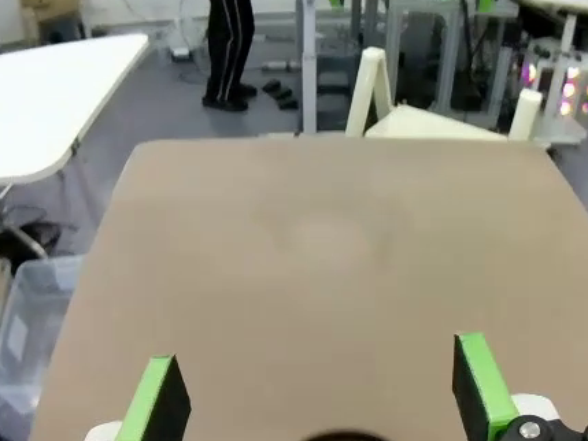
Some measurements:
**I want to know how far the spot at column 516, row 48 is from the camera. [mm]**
2062 mm

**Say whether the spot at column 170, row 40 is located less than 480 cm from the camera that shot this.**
yes

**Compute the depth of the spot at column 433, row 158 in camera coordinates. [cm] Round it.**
65 cm

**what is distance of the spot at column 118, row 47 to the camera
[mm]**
1043 mm

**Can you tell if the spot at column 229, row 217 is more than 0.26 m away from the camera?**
yes

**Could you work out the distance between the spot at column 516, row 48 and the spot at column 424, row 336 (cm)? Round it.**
208 cm

